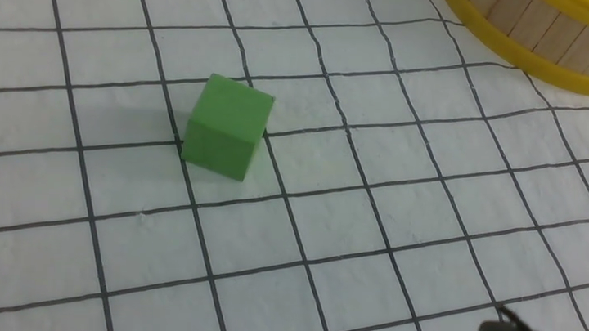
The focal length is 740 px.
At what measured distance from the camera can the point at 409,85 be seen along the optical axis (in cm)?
47.5

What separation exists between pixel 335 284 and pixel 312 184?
61 mm

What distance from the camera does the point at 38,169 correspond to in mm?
369

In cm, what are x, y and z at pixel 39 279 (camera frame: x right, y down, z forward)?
(-11.4, 5.1, 33.7)

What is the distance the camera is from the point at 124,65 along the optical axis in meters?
0.421

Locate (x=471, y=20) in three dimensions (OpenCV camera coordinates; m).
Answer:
(0.122, -0.100, 0.508)

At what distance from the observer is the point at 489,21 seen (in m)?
0.496

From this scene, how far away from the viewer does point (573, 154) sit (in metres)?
0.482

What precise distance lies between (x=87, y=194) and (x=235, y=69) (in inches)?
4.82

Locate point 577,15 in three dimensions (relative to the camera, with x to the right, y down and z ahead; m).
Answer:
(0.171, -0.091, 0.444)

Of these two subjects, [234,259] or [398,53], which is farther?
[398,53]

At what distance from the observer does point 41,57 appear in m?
0.409

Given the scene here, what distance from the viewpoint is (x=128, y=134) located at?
1.295ft

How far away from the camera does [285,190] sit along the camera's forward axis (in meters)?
0.401

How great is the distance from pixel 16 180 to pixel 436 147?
0.783 feet

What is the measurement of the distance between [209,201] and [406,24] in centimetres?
20.9

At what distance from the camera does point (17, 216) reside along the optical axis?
352 millimetres

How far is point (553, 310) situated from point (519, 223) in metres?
0.057

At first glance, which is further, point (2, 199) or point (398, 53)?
point (398, 53)

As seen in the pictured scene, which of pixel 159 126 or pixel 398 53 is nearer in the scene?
pixel 159 126

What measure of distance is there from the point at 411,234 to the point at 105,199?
0.164 m
